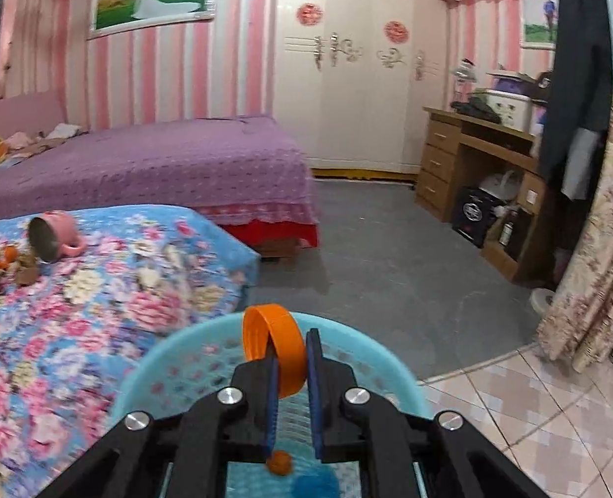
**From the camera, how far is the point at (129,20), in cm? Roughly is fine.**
195 centimeters

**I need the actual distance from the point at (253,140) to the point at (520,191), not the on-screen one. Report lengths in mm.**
1335 millimeters

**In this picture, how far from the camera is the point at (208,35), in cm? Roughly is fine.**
226 centimeters

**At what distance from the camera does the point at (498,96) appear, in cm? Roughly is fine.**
154 centimeters

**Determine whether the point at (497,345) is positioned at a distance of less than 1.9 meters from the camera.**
yes

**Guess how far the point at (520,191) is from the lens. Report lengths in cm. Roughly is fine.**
125 centimeters

